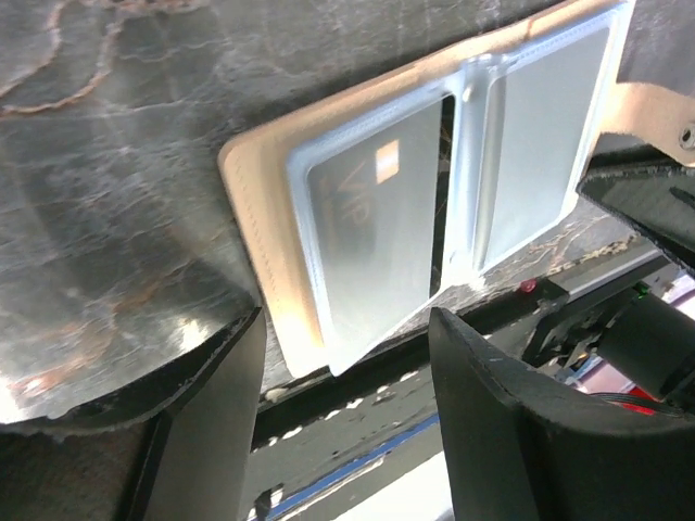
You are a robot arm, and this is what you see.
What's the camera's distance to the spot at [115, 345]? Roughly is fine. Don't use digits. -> one hundred twenty-eight millimetres
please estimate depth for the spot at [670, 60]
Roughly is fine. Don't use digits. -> two hundred nine millimetres
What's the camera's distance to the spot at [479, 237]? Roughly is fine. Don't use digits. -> one hundred eighty-one millimetres
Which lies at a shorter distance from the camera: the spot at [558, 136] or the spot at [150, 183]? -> the spot at [150, 183]
